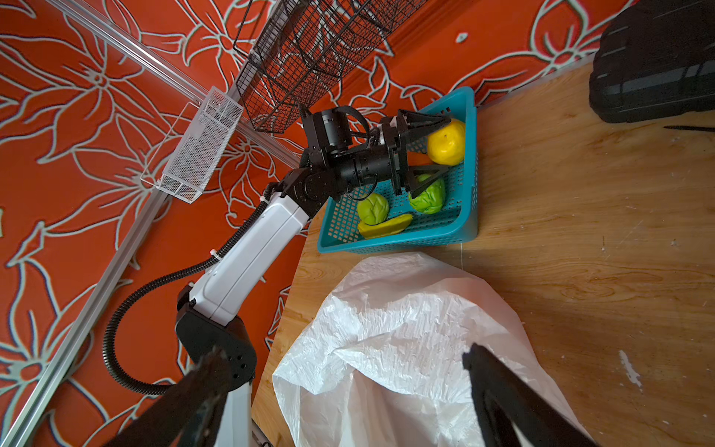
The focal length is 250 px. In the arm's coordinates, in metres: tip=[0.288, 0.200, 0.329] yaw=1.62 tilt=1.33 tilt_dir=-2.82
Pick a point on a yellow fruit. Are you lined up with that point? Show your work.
Yellow fruit: pixel (391, 227)
Spot straight below the gripper: (577, 421)
Error right in the image: about -0.159 m
Error up in the image: about 0.314 m
Image right, in the arm's axes = (cos(yaw), sin(yaw)) = (cos(1.62), sin(1.62)) = (-0.049, 0.999)
Image up, in the arm's axes = (-sin(yaw), cos(yaw)) = (-0.999, -0.049)
Move = error right * image right + error up * image up = -0.159 * (-0.049, 0.999) + 0.314 * (-0.999, -0.049) = (-0.306, -0.174) m
New position = tip + move = (0.288, 0.200) + (-0.306, -0.174) = (-0.018, 0.026) m
Length of the move = sqrt((-0.306)^2 + (-0.174)^2) = 0.352 m
Lined up (within 0.02 m)? 0.352 >= 0.02, so no
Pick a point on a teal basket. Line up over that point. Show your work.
Teal basket: pixel (448, 227)
Spot straight below the gripper: (577, 421)
Error right in the image: about -0.021 m
Error up in the image: about 0.188 m
Image right, in the arm's axes = (cos(yaw), sin(yaw)) = (cos(1.62), sin(1.62)) = (-0.049, 0.999)
Image up, in the arm's axes = (-sin(yaw), cos(yaw)) = (-0.999, -0.049)
Move = error right * image right + error up * image up = -0.021 * (-0.049, 0.999) + 0.188 * (-0.999, -0.049) = (-0.187, -0.030) m
New position = tip + move = (0.288, 0.200) + (-0.187, -0.030) = (0.101, 0.170) m
Length of the move = sqrt((-0.187)^2 + (-0.030)^2) = 0.189 m
Lined up before the move (within 0.02 m)? 0.189 >= 0.02, so no
